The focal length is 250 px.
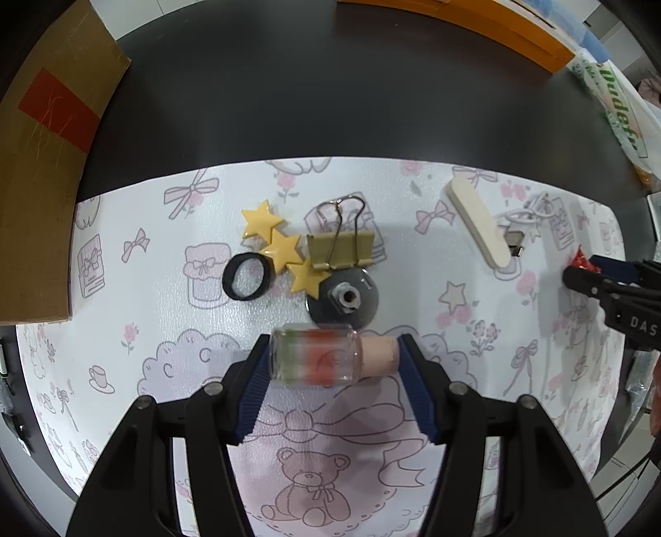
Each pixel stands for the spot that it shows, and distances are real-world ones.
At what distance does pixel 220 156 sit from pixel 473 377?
215 millimetres

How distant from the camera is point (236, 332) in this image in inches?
5.13

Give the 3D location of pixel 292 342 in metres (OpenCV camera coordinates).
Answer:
(-0.019, 0.030, 0.107)

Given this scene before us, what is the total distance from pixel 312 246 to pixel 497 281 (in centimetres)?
12.0

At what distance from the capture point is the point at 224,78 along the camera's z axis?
14.3 centimetres

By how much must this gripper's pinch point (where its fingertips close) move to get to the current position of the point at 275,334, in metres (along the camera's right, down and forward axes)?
(-0.027, -0.007, -0.019)

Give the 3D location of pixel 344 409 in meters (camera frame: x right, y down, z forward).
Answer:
(0.005, 0.078, 0.131)

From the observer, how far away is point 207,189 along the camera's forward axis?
0.135 metres

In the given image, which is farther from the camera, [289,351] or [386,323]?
[386,323]

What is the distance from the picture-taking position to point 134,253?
12.9 centimetres

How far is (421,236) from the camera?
14.1 cm

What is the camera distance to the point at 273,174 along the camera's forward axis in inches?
5.44

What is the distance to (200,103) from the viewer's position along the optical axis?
140 mm

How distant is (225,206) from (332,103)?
0.325 feet

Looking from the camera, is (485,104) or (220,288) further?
(485,104)

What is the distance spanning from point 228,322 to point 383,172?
0.125m

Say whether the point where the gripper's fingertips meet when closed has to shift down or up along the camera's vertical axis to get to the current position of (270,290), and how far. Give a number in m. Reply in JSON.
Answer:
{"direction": "up", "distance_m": 0.026}

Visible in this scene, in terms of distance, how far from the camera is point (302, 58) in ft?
0.485

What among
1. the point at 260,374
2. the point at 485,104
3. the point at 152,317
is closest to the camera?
the point at 260,374

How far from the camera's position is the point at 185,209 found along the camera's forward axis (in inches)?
5.25

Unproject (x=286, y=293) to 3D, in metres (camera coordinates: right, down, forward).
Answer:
(-0.026, 0.011, 0.133)

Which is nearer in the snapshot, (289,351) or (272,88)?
(289,351)

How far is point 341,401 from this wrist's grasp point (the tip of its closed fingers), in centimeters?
3.8

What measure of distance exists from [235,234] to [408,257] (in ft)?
0.324

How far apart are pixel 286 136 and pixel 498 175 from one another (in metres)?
0.152

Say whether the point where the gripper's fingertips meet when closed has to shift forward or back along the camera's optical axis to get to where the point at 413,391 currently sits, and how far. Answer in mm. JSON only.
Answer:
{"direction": "back", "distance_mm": 40}

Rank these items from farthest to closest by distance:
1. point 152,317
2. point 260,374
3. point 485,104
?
point 485,104 > point 152,317 > point 260,374
